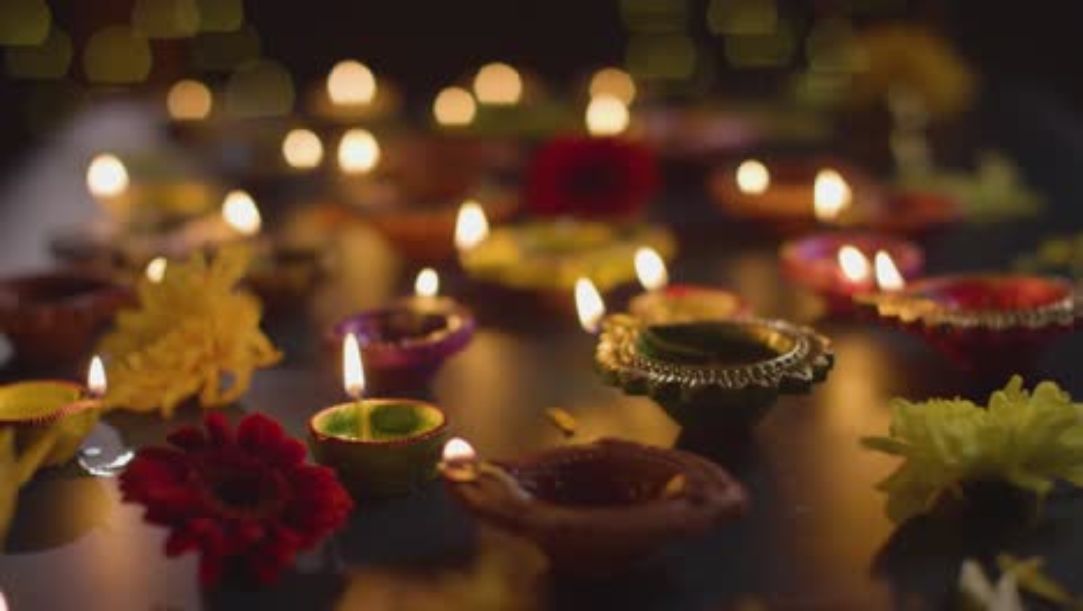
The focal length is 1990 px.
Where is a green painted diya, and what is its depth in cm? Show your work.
Pixel: (711, 366)
Edges: (595, 362), (829, 369)
Apparent size = √((829 - 595)² + (369 - 362)²) = 234 px
Physical size ≈ 7.4 cm
Depth = focal length × physical size / apparent size = 1990 × 7.4 / 234 = 62.9 cm
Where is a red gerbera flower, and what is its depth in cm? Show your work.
Pixel: (237, 496)
Edges: (123, 475), (345, 517)
Apparent size = √((345 - 123)² + (517 - 475)²) = 226 px
Physical size ≈ 6.4 cm
Depth = focal length × physical size / apparent size = 1990 × 6.4 / 226 = 56.4 cm
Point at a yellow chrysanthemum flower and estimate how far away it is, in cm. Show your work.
Pixel: (188, 339)
Edges: (109, 406), (251, 260)
Apparent size = √((251 - 109)² + (406 - 260)²) = 204 px
Physical size ≈ 7.0 cm
Depth = focal length × physical size / apparent size = 1990 × 7.0 / 204 = 68.3 cm
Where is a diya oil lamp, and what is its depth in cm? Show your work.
Pixel: (595, 501)
Edges: (450, 491), (743, 510)
Apparent size = √((743 - 450)² + (510 - 491)²) = 294 px
Physical size ≈ 8.1 cm
Depth = focal length × physical size / apparent size = 1990 × 8.1 / 294 = 54.8 cm
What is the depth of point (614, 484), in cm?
57.2
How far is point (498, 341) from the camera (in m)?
0.770
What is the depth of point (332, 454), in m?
0.605
